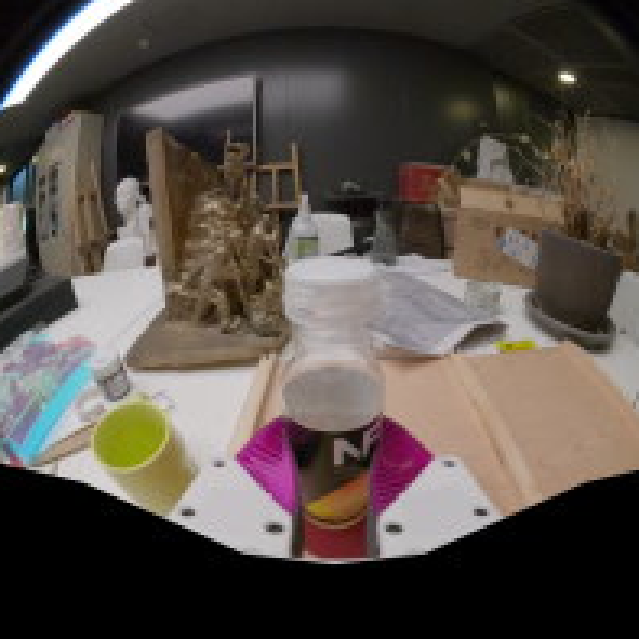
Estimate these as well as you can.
Q: depth check: the surface at (225, 293) vs the small yellow-green cup at pixel (134, 439), which is farther
A: surface at (225, 293)
Q: If I'm looking through this camera, how far away is the wooden sculpture at pixel (212, 270)? I need it in cm. Number only.
A: 40.8
Q: Along the viewing direction, how far away is the surface at (257, 270)? I need it in cm. Number only.
A: 51.0
Q: Camera distance of the dark plant pot at pixel (575, 277)? I need it in cm. Number only.
A: 35.6
Q: Is the gap between the camera and the surface at (403, 95) smaller than 390 centimeters? Yes or no?
A: yes
Q: If you stretched a string from the wooden sculpture at pixel (212, 270) straight to the dark plant pot at pixel (575, 277), how long would it be? I need it in cm. Number only.
A: 64.3
